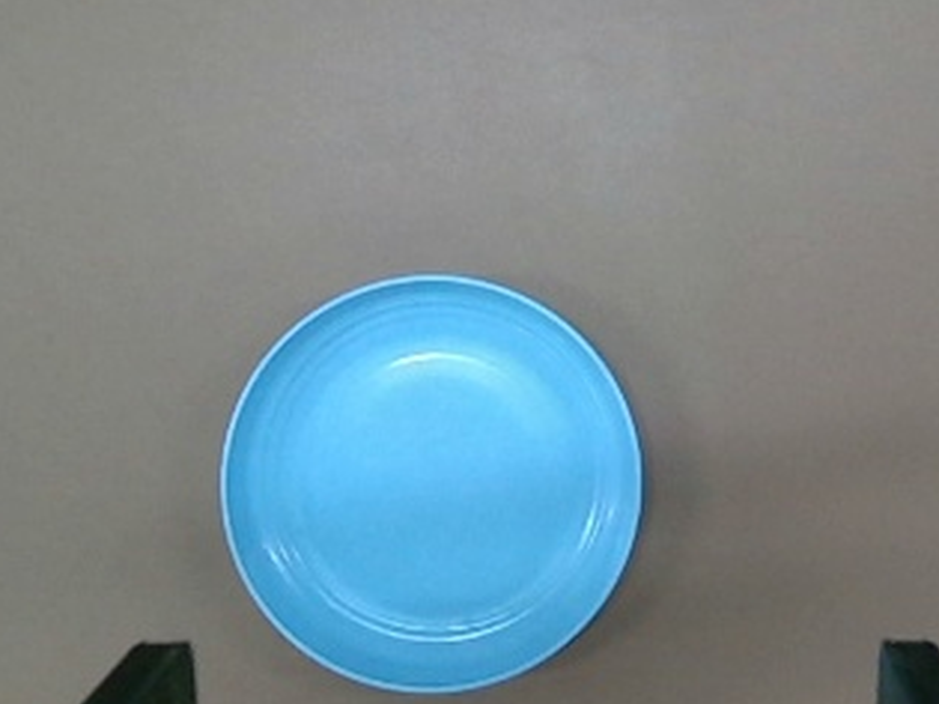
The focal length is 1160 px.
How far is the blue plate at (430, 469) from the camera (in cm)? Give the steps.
Physical size ≈ 19.8 cm
Edges: (432, 275), (432, 690)
Size in the image = 690 - 275 = 415 px
Distance = focal length × physical size / size in the image = 1160 × 19.8 / 415 = 55.3 cm
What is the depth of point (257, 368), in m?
0.570
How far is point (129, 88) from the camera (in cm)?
56.8
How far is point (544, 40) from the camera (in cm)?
57.6
